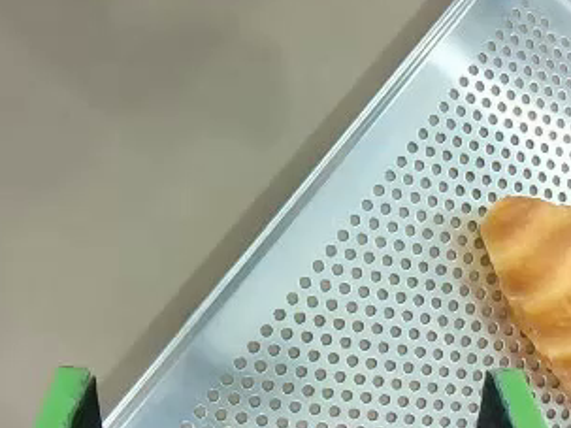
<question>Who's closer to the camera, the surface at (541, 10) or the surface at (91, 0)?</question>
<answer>surface at (91, 0)</answer>
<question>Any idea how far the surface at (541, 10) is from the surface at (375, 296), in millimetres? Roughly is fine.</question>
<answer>161</answer>
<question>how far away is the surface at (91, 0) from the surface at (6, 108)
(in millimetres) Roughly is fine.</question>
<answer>56</answer>
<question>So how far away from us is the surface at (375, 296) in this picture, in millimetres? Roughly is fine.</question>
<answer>275</answer>
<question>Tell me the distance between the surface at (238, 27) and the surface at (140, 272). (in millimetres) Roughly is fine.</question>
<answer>107</answer>
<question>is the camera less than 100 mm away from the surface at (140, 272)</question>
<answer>no</answer>
